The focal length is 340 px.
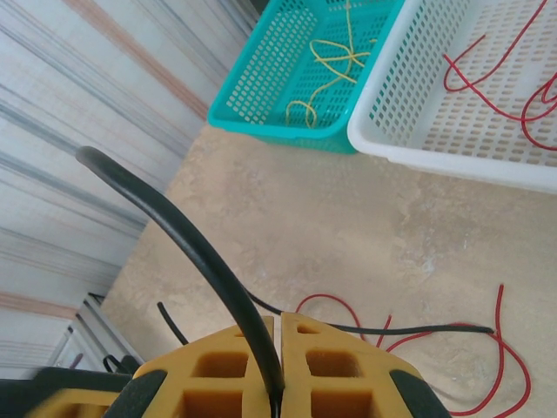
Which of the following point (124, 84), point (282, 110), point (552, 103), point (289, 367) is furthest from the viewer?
point (124, 84)

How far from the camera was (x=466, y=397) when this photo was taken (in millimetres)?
310

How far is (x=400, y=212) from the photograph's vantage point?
1.370 ft

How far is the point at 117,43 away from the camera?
0.646 meters

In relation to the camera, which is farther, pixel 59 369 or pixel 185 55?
pixel 185 55

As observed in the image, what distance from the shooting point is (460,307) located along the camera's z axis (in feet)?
1.119

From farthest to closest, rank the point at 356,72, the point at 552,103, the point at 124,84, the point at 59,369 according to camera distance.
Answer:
1. the point at 124,84
2. the point at 356,72
3. the point at 552,103
4. the point at 59,369

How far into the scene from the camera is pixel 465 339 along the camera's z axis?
0.328 meters

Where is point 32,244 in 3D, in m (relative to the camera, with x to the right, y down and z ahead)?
(-0.451, 0.069, 0.628)

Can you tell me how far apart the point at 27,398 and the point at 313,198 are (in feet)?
1.353

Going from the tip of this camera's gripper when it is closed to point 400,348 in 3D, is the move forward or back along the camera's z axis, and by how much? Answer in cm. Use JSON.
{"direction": "forward", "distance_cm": 26.0}

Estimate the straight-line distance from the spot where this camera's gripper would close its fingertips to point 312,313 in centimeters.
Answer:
34.9

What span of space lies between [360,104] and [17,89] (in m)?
0.553

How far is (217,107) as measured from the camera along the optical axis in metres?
0.550

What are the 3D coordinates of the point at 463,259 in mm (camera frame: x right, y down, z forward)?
(197, 56, 358)

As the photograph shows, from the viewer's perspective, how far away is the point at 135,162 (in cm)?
72.7

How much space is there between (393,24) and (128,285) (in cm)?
61.7

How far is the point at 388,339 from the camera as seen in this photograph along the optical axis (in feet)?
1.200

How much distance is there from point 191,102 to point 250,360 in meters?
0.791

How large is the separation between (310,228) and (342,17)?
16.25 inches

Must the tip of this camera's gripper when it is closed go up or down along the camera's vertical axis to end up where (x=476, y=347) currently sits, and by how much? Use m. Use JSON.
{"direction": "down", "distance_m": 0.099}

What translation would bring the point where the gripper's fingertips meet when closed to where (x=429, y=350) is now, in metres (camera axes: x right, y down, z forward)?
(0.153, 0.110, 0.247)

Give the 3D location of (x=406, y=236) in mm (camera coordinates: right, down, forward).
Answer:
(153, 35, 401)

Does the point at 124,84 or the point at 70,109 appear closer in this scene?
the point at 70,109

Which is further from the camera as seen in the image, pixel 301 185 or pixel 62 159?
pixel 62 159

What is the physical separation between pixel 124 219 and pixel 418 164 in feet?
2.064

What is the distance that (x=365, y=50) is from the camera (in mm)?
562
